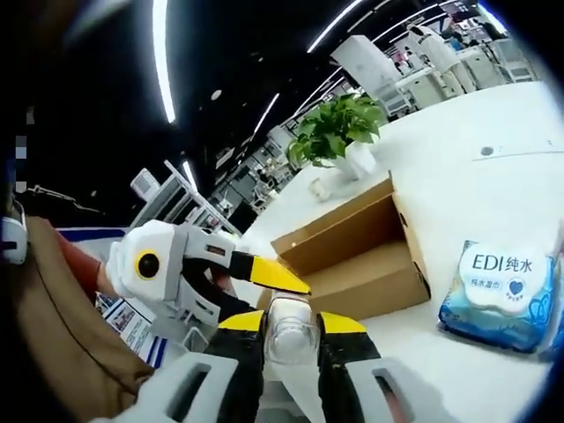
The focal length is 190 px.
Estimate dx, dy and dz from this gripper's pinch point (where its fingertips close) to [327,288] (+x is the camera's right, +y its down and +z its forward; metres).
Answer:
(0.061, 0.069, 0.235)

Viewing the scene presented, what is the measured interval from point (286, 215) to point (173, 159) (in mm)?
3447

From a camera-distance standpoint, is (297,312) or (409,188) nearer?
(297,312)

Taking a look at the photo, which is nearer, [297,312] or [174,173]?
[297,312]

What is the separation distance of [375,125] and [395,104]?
8.829ft

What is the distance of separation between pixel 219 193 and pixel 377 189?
17.462ft

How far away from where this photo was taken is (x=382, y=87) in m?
2.12

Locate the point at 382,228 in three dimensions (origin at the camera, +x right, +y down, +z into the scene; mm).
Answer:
(167, 2, 314)

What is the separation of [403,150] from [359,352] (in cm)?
67.4

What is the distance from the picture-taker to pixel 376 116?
0.49 meters

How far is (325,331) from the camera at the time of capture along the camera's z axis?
0.264 feet

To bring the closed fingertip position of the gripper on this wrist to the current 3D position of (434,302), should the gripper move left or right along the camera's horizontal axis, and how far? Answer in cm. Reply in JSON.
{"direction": "right", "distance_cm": 17.5}

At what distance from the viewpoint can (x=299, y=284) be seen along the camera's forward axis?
133 millimetres

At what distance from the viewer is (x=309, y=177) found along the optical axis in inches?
50.69

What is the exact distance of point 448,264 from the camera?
193 mm

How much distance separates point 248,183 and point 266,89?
2.73 metres

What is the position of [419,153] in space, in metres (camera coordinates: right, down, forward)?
(0.388, -0.225, 0.435)

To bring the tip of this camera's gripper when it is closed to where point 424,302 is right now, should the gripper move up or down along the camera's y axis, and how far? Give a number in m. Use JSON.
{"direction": "down", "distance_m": 0.046}

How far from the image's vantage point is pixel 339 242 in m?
0.36

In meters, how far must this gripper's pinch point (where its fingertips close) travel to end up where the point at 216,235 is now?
0.10

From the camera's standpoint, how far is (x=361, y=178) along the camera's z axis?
24.85 inches

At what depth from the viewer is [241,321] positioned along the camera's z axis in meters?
0.08

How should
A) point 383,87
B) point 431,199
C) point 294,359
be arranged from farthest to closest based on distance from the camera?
1. point 383,87
2. point 431,199
3. point 294,359

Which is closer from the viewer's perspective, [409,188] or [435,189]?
[435,189]

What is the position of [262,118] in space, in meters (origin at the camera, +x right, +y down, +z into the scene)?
(-0.841, -3.083, 4.562)

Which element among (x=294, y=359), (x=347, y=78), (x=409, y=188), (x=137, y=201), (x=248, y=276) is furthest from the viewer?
(x=347, y=78)

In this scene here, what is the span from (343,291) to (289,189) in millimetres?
1374
